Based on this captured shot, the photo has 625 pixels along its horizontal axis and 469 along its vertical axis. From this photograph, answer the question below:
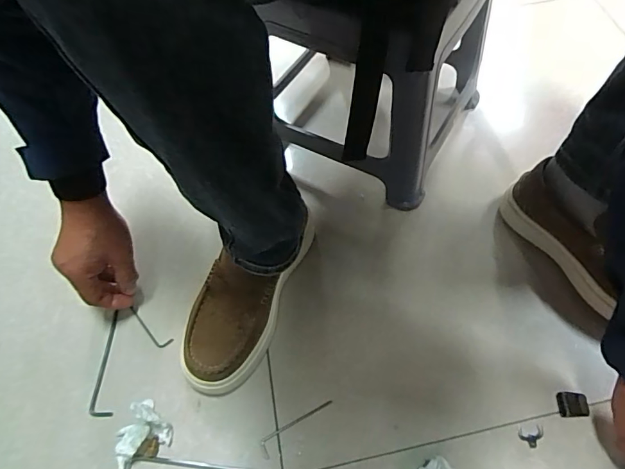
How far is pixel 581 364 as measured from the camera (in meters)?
0.508

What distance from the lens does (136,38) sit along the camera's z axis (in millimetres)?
236

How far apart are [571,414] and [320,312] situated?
1.082 ft

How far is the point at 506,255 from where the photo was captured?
1.994 feet

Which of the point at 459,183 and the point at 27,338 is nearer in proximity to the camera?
the point at 27,338

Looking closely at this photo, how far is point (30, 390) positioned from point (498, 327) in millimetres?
591

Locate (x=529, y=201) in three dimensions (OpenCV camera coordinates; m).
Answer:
(0.296, -0.044, 0.568)

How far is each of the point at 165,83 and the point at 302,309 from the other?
1.260ft

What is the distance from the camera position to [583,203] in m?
0.519

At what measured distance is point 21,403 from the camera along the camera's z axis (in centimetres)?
54.8

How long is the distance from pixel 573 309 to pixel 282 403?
1.305ft

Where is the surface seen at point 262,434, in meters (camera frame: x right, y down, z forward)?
(-0.058, 0.235, 0.506)

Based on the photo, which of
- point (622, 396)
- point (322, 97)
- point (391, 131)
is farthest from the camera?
point (322, 97)

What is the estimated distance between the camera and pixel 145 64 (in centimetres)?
25.0

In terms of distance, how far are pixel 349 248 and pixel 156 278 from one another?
27.6 cm

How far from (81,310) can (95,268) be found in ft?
0.388

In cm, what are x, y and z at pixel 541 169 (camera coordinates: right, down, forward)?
(30.8, -8.8, 56.2)

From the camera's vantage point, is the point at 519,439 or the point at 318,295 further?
the point at 318,295

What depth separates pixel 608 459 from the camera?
1.477ft

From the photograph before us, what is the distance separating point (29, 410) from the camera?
54.4 centimetres

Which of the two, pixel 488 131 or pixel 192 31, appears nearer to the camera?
pixel 192 31

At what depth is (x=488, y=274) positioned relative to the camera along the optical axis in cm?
58.2

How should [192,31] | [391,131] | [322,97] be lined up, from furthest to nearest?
[322,97] > [391,131] > [192,31]
